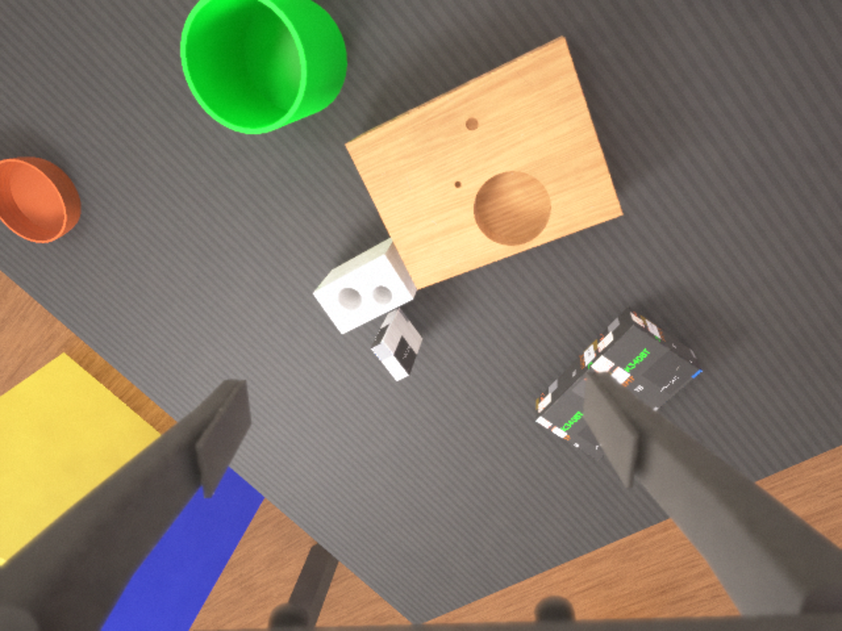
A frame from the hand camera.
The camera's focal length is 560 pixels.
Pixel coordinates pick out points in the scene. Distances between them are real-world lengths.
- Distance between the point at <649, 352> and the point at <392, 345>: 19.6 cm
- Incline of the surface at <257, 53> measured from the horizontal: 0 deg
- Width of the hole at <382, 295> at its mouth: 1.7 cm
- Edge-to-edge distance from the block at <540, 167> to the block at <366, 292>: 0.5 cm
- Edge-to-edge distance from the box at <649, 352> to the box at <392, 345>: 11.5 cm
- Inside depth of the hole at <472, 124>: 0.4 cm
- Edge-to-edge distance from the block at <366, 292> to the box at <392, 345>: 1.6 cm
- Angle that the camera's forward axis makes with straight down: 29 deg
